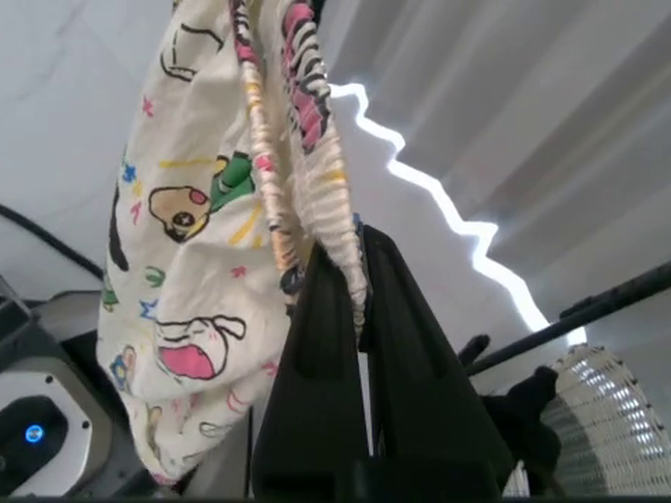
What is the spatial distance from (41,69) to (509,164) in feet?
4.210

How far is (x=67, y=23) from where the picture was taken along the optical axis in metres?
1.278

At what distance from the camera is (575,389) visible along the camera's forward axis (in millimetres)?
839

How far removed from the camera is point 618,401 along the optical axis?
0.781m

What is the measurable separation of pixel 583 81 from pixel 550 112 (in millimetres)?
96

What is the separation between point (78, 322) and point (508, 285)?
3.616ft

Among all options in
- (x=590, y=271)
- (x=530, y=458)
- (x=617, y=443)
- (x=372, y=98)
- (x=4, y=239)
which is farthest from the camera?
(x=372, y=98)

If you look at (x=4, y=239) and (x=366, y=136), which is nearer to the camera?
(x=4, y=239)

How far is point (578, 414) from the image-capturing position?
85.3 cm

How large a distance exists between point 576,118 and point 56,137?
125.3 cm

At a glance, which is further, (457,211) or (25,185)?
(457,211)

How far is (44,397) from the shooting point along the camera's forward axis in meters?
0.430

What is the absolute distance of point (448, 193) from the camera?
1.393 m

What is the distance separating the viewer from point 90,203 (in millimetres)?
1051

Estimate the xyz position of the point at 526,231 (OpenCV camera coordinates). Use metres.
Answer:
(0.511, -0.055, 1.248)

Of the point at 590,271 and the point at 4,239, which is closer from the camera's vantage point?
the point at 4,239

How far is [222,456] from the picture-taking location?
670mm

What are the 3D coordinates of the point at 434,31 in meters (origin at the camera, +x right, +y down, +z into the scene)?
(0.254, -0.575, 1.189)

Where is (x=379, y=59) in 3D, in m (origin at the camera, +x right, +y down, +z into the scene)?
(0.129, -0.579, 1.366)

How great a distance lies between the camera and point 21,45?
118.9cm

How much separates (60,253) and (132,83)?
0.555 meters

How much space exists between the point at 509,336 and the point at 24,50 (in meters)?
1.542

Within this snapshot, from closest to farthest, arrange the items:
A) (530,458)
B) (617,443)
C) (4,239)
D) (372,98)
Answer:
(530,458) < (617,443) < (4,239) < (372,98)
